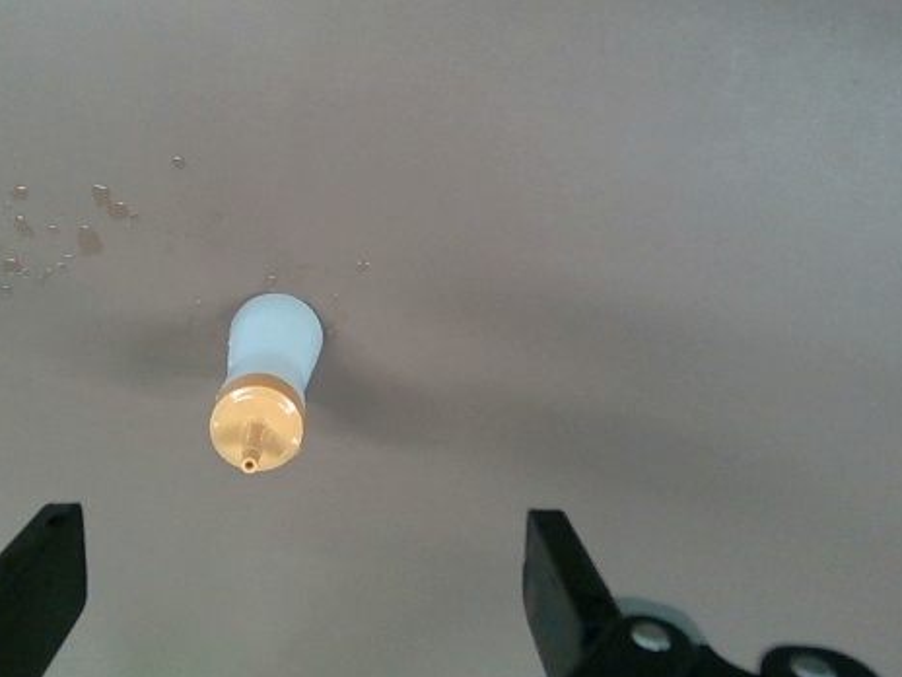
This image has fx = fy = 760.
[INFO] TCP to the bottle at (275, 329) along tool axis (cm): 35.7
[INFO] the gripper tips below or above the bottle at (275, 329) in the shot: below
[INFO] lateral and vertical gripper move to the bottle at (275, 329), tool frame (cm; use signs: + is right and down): -4.5, 3.7
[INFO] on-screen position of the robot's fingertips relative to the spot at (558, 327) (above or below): below
